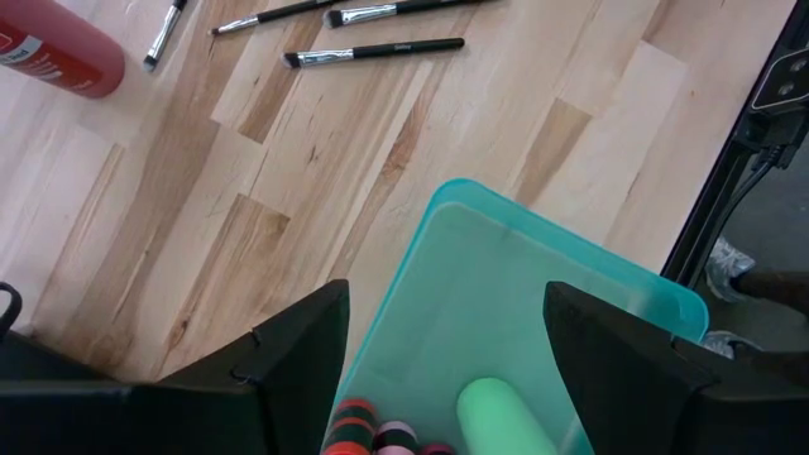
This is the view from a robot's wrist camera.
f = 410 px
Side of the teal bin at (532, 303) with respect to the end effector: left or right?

right

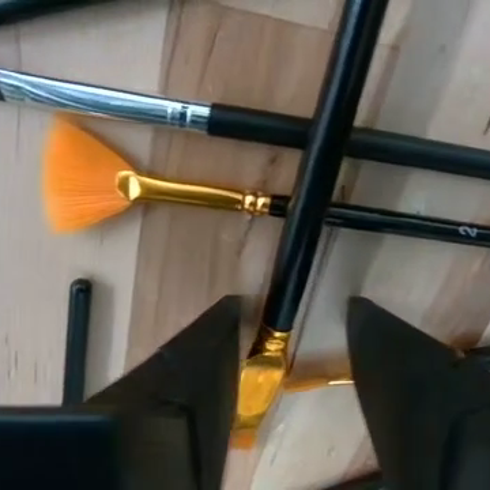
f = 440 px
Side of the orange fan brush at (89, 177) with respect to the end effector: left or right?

left

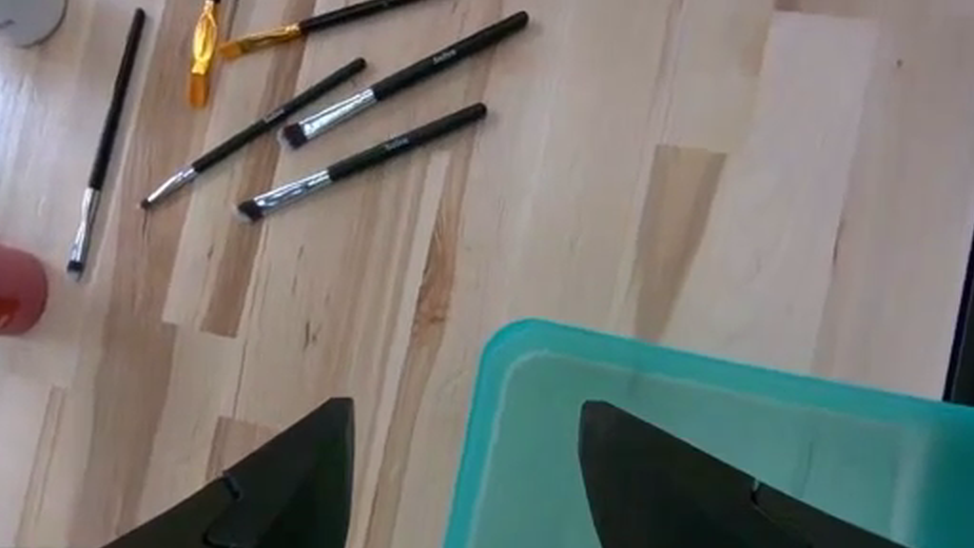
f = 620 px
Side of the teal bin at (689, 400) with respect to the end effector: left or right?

right

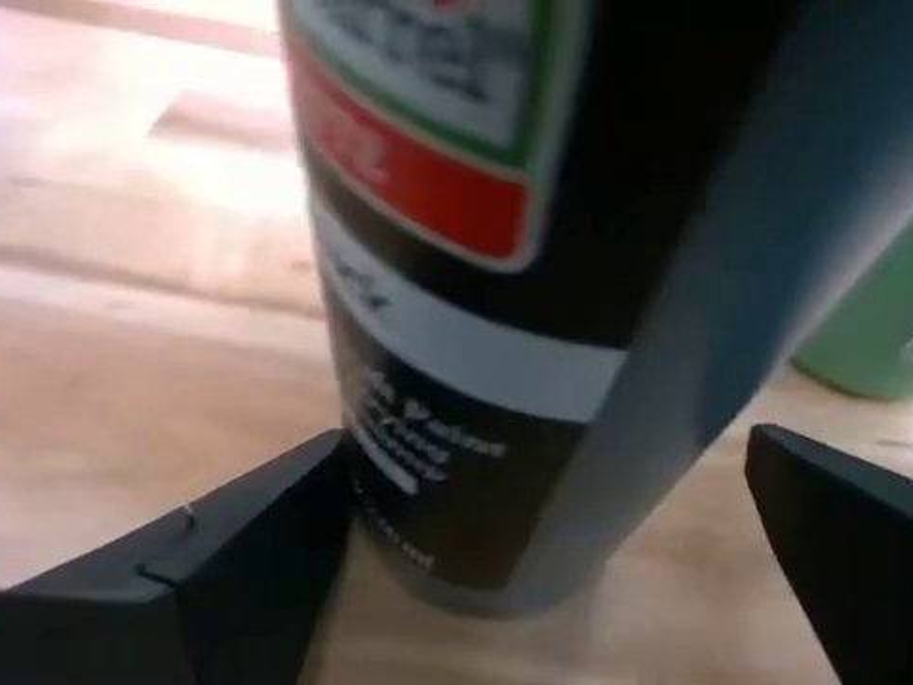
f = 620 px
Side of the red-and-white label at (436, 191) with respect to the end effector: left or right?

left

